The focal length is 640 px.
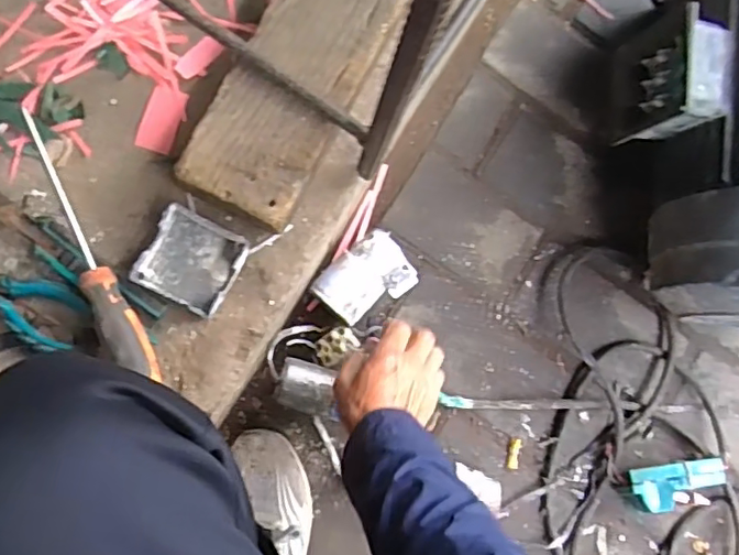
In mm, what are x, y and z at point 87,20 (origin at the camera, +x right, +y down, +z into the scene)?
(-250, -228, 564)

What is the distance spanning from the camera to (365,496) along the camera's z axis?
0.51 m

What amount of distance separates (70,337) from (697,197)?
0.64 m

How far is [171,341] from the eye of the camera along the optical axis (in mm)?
556

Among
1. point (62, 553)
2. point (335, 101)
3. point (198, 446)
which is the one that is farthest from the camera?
point (335, 101)

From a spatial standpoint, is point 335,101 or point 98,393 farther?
point 335,101

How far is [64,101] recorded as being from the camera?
0.56 meters

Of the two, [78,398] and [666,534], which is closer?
[78,398]

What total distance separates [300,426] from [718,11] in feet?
2.18

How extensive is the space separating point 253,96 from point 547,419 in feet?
1.72

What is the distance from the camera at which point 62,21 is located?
56.3 cm

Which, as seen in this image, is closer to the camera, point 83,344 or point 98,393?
point 98,393

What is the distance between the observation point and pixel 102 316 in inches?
19.75

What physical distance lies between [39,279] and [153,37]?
23.5cm

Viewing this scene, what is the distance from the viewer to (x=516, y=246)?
804 mm

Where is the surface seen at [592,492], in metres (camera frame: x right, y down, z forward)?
(0.272, 0.263, 0.778)

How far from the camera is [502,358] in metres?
0.79

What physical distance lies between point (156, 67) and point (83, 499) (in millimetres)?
415

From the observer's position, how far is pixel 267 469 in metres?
0.68

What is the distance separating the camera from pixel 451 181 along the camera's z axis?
797 mm

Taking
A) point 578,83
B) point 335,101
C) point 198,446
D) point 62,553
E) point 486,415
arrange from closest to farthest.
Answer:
point 62,553 → point 198,446 → point 335,101 → point 486,415 → point 578,83

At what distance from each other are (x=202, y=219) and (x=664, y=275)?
1.641ft

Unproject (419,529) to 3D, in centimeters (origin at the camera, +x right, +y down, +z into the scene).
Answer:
(3.4, 17.1, 43.3)
